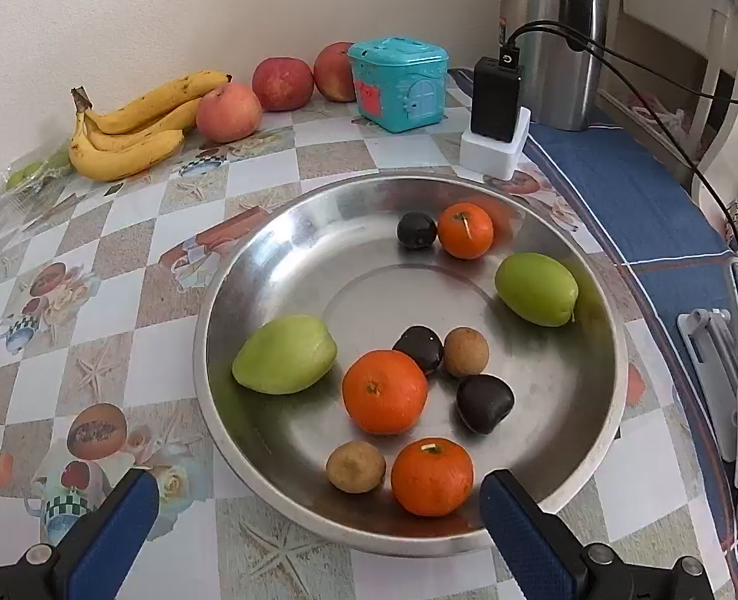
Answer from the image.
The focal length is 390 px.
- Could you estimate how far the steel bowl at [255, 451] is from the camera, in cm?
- Roughly 15.5 cm.
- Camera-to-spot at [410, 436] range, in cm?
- Roughly 18.0 cm.
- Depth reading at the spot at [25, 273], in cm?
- Roughly 29.0 cm.
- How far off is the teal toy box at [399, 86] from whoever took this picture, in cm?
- Roughly 31.4 cm.
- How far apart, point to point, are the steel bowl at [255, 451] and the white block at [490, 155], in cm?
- Roughly 28.4 cm.
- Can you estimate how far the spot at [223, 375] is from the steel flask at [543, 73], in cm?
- Roughly 44.2 cm.
